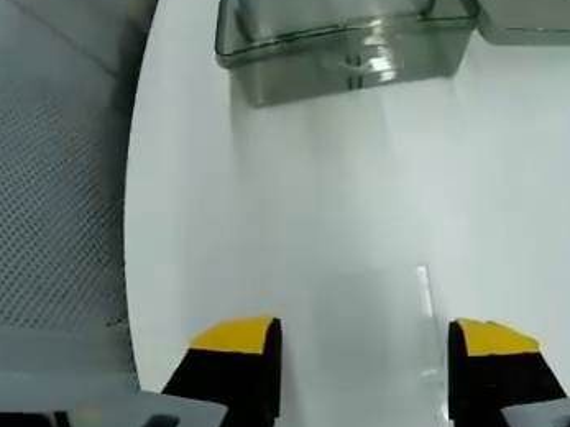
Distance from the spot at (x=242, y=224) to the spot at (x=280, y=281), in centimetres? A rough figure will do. 3cm
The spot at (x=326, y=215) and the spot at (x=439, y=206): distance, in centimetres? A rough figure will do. 5cm
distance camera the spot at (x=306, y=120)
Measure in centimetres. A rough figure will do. 17cm
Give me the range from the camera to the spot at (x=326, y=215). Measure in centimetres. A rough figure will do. 15cm
